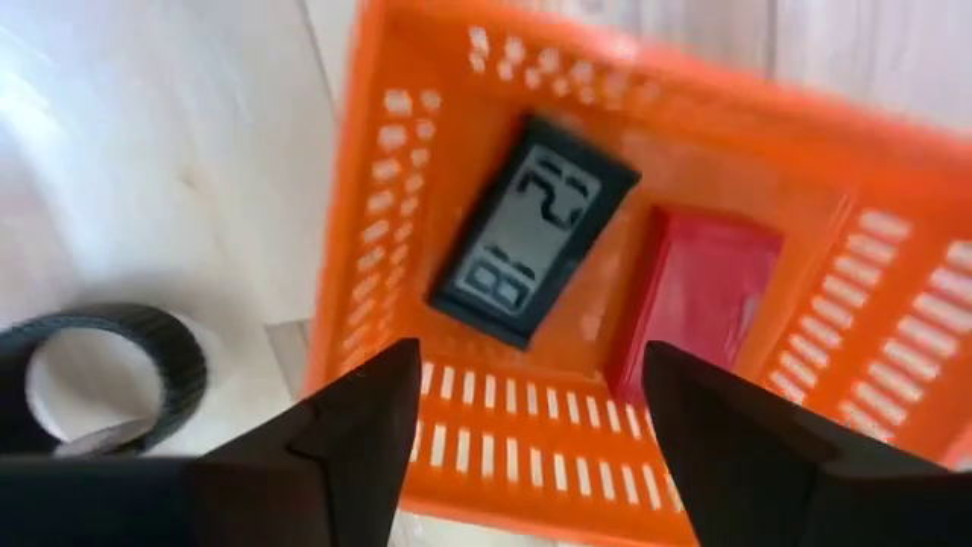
If you counted objects on each side of the photo's vertical midline, which side's count, left or right, would include the red block located at (699, 297)? right
If grasping right here misses the red block located at (699, 297), was the gripper too far to the right or left in the camera view? left
